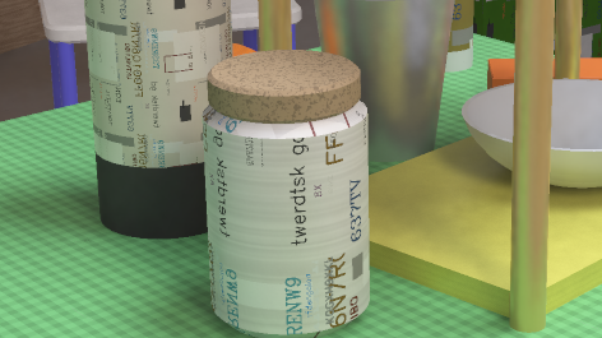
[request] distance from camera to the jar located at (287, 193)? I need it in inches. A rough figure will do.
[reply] roughly 25 in
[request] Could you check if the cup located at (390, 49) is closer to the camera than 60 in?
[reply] yes
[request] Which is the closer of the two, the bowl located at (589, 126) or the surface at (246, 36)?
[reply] the bowl located at (589, 126)
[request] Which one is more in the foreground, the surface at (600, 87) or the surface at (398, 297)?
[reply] the surface at (398, 297)
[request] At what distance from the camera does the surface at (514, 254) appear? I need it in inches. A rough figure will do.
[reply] roughly 26 in
